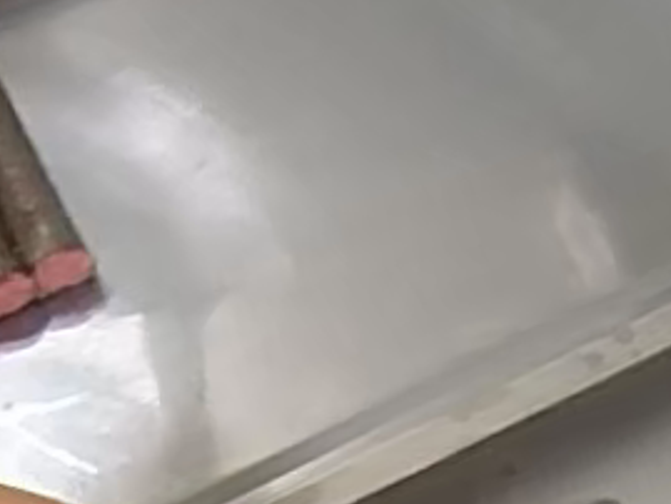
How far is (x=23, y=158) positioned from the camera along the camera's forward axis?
0.60 m

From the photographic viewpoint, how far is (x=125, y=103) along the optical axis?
24.87 inches

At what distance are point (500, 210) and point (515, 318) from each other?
0.208 feet

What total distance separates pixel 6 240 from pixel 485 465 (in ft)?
0.70

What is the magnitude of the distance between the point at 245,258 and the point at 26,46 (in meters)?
0.21

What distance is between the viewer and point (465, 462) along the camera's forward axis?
54.0 cm

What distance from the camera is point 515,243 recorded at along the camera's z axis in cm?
59.4

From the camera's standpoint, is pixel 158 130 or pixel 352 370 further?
pixel 158 130

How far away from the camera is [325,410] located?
540 mm

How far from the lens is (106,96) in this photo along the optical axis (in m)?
0.65

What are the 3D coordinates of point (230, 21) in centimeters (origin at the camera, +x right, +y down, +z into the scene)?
(-5.5, -12.1, 72.7)

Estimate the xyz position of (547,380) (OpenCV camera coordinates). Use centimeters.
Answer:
(7.4, 4.5, 48.8)

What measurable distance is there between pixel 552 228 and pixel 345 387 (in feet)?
0.40

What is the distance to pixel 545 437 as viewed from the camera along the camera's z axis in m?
0.55

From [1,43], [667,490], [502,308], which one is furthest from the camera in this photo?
[1,43]

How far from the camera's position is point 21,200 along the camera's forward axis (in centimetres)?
58.4

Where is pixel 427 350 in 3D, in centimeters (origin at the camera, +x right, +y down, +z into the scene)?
(3.6, 3.9, 55.2)

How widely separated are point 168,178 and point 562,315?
18.4 centimetres

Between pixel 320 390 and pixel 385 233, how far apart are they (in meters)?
0.09

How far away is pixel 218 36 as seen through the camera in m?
0.73

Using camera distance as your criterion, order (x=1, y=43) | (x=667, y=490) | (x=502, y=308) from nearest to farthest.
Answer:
1. (x=667, y=490)
2. (x=502, y=308)
3. (x=1, y=43)

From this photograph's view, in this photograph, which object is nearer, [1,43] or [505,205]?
[505,205]

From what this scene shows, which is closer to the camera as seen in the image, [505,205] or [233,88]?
[505,205]
